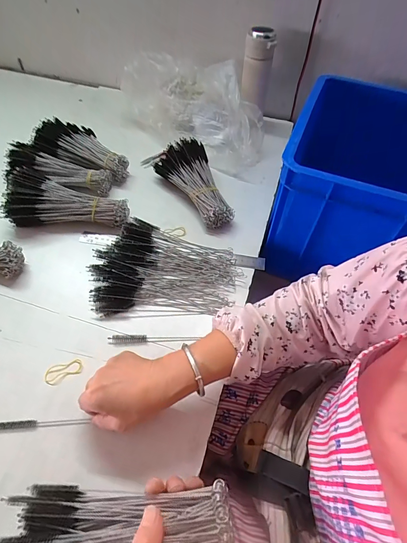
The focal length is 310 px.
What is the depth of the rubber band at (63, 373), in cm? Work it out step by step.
Endpoints: (44, 380), (82, 362)
Actual size ≈ 5.6 cm
Size in the image = √((82 − 44)² + (380 − 362)²) = 42 px
Depth = focal length × actual size / size in the image = 310 × 5.6 / 42 = 41.3 cm
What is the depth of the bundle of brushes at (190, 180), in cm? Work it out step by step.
Endpoints: (167, 146), (234, 217)
Actual size ≈ 19.1 cm
Size in the image = √((234 − 167)² + (217 − 146)²) = 98 px
Depth = focal length × actual size / size in the image = 310 × 19.1 / 98 = 60.4 cm
